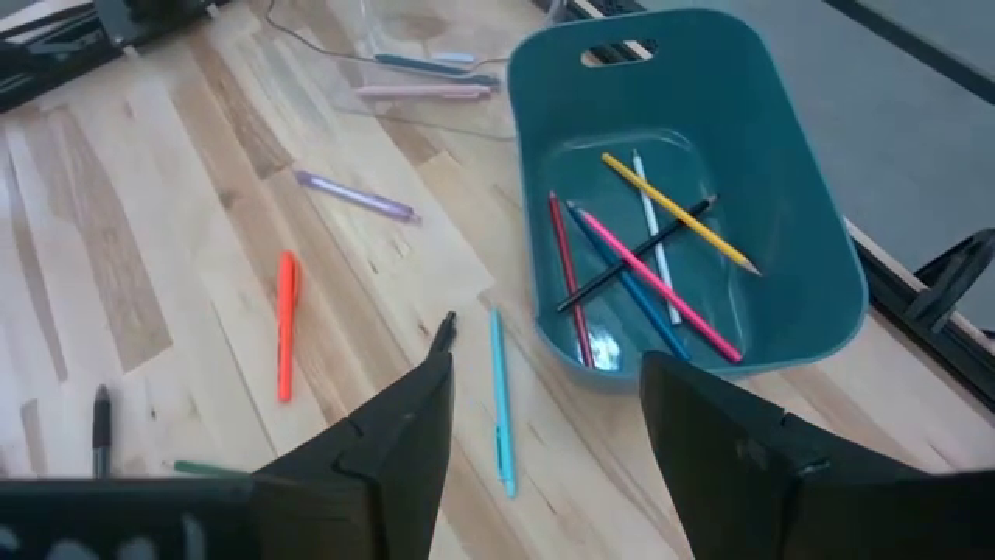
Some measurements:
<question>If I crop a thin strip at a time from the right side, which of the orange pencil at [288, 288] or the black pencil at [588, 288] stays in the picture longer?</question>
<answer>the orange pencil</answer>
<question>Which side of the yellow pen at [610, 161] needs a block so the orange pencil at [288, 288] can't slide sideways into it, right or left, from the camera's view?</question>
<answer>left</answer>
